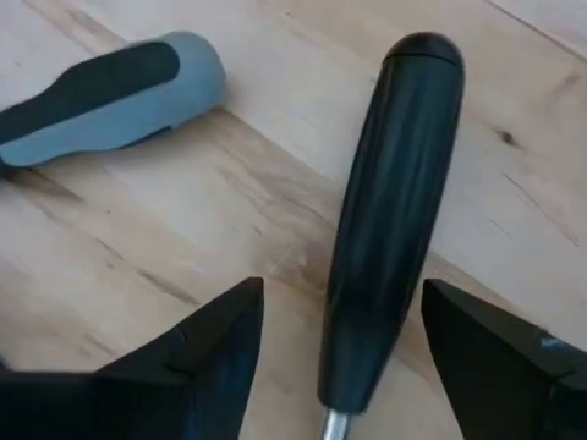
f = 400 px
Suppose the black handle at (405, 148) gets nudged to the right in the picture; would it end up more centred? no
Once the photo is flipped top to bottom, which side of the frame holds the black handle, right or left? right
